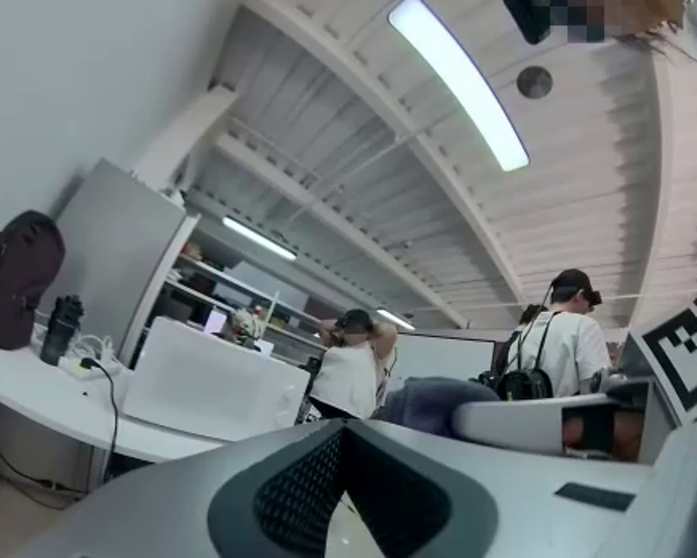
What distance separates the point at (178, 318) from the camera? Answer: 278.3 centimetres.
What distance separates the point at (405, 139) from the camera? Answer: 163.3 centimetres.
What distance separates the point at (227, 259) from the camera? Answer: 421.6 centimetres.
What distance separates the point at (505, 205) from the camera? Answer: 211.8 centimetres.
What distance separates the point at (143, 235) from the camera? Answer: 87.9 centimetres.
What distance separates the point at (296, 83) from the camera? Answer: 165.6 centimetres.
